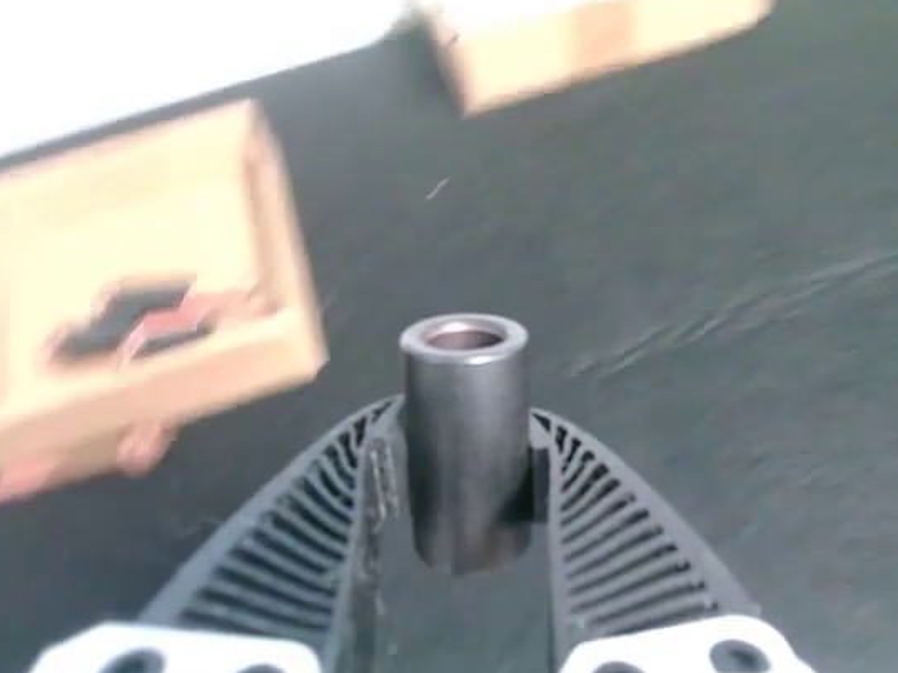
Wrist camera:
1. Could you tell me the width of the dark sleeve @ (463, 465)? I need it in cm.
That'd be about 1.9 cm.
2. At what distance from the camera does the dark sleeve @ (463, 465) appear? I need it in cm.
It's roughly 11.2 cm from the lens.
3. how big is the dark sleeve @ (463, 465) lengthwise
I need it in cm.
close to 4.1 cm
